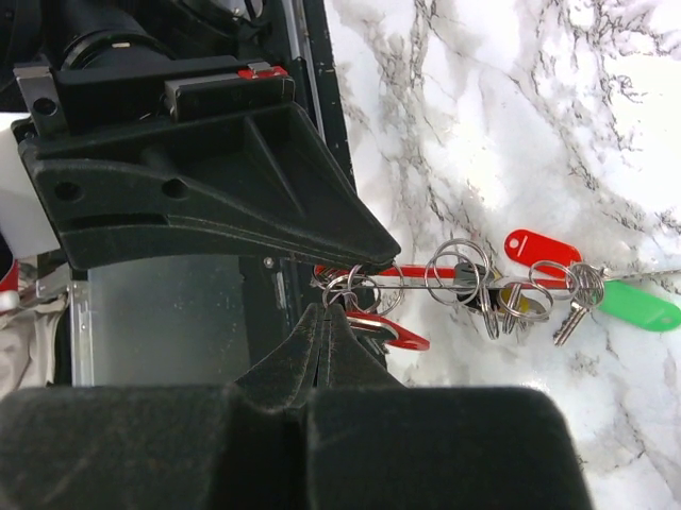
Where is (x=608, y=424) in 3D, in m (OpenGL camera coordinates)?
(0.156, -0.099, -0.244)

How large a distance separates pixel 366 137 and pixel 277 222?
237 mm

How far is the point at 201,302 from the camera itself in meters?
0.49

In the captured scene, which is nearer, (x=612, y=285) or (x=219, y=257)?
(x=612, y=285)

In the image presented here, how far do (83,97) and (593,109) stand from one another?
0.27m

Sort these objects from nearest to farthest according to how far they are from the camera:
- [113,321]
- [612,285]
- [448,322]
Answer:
[612,285] < [448,322] < [113,321]

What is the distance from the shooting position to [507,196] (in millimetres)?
287

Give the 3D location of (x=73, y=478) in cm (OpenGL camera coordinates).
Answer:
(-1.9, -1.6, -2.9)

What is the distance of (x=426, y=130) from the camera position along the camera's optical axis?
32.9 centimetres

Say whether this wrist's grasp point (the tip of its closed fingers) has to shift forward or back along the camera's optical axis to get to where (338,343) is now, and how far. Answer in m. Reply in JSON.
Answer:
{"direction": "back", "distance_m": 0.047}

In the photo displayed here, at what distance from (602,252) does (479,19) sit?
191 mm

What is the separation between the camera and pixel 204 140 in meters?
0.16

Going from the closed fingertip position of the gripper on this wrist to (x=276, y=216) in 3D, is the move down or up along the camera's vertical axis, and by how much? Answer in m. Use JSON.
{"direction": "up", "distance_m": 0.035}

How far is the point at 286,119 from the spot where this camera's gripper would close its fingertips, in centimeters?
8.5

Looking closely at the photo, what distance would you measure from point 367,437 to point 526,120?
29.9 cm

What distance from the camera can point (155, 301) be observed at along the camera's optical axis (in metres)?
0.55

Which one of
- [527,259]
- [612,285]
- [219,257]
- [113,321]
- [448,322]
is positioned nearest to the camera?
[612,285]

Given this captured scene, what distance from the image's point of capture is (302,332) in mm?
112

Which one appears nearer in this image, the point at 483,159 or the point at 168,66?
the point at 168,66

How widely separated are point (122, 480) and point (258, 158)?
0.15 m

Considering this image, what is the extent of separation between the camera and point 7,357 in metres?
0.82

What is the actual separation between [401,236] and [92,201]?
0.778ft

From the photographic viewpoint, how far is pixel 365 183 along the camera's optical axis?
1.186 feet

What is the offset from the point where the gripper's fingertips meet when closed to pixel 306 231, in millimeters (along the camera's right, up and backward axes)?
(-7, 29, -2)

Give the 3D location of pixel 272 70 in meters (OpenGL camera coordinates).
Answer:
(-0.029, 0.077, -0.171)

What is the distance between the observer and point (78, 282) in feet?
2.25

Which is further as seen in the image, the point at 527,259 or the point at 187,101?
the point at 527,259
